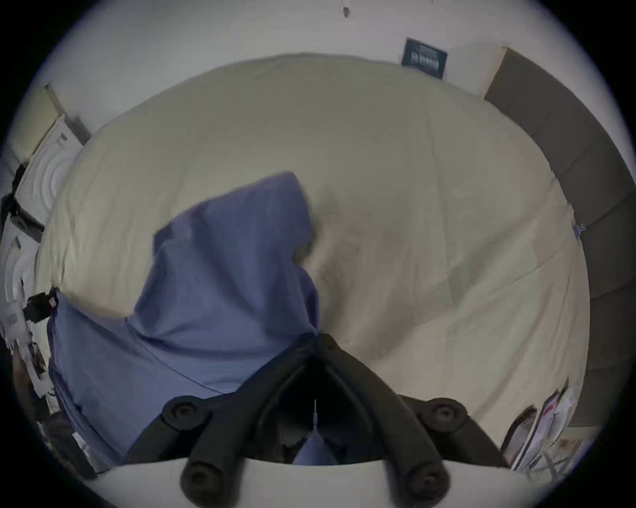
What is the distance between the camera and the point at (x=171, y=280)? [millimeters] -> 147
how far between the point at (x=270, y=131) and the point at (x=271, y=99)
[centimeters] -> 10.7
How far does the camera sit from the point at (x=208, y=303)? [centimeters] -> 13.8
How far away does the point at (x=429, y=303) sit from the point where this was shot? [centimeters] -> 12.4
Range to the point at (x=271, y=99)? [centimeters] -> 22.6
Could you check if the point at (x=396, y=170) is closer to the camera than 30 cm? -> yes
